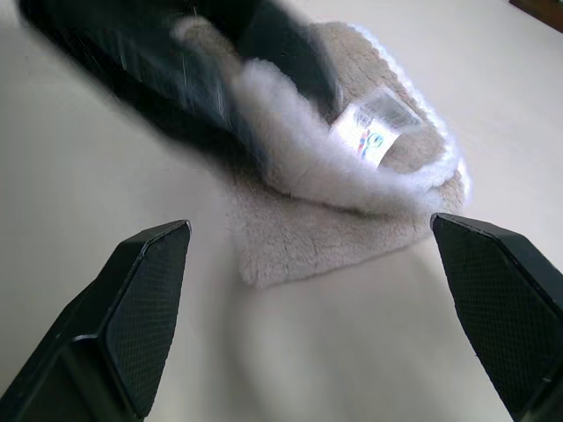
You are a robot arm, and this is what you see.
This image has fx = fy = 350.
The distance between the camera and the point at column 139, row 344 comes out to 6.6 cm.
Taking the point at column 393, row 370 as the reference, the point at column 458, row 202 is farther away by 5.0 cm.
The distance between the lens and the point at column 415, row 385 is 11.4 cm.
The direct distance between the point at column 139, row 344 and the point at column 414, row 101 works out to 16.9 cm.
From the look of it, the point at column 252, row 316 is 12.9 cm from the camera.
